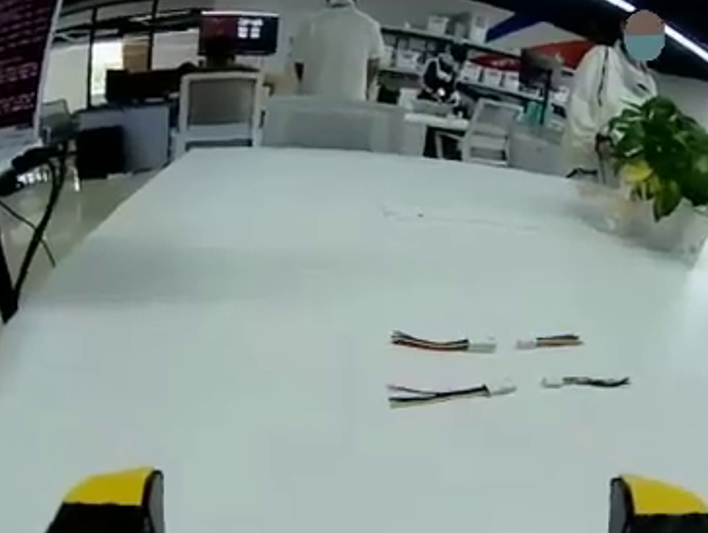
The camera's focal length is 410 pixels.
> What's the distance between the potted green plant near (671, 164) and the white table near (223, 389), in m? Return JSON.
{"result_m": 0.868}
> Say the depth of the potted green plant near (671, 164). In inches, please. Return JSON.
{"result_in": 25.0}
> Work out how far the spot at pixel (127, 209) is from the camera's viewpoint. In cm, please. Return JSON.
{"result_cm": 60.3}
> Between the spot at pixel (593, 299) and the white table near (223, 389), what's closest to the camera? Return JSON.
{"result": "white table near (223, 389)"}
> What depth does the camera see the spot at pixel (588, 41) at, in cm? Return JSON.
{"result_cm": 472.4}
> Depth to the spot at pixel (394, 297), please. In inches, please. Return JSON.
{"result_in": 16.3}
